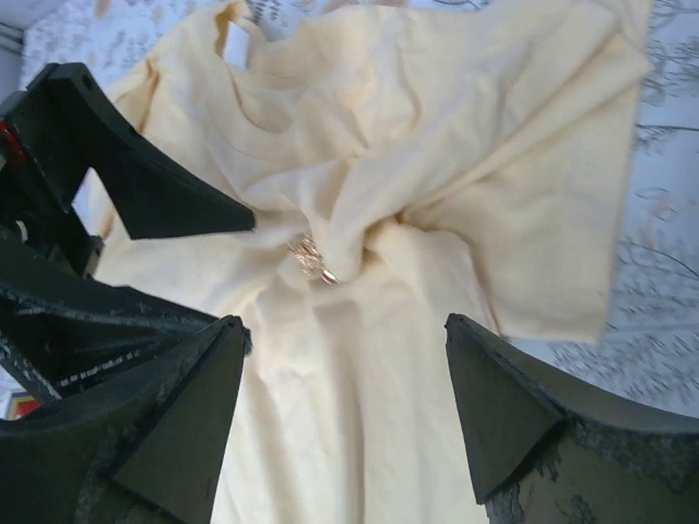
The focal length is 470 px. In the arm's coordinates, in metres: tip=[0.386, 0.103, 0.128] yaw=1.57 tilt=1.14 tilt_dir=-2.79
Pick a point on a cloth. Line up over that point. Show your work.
Cloth: pixel (427, 147)
Spot straight below the gripper: (488, 327)
Error right in the picture ≈ -0.007 m
Error up in the picture ≈ 0.086 m
Picture right, in the arm's axes = (cos(yaw), sin(yaw)) = (cos(1.57), sin(1.57)) = (0.001, 1.000)
Picture up, in the arm's axes = (-sin(yaw), cos(yaw)) = (-1.000, 0.001)
Move = error right × picture right + error up × picture up = -0.007 × (0.001, 1.000) + 0.086 × (-1.000, 0.001) = (-0.086, -0.007) m
Target = tip + move = (0.386, 0.103) + (-0.086, -0.007) = (0.300, 0.096) m
Length of the move = √((-0.086)² + (-0.007)²) = 0.086 m
Lined up already (within 0.02 m)? 0.086 ≥ 0.02, so no
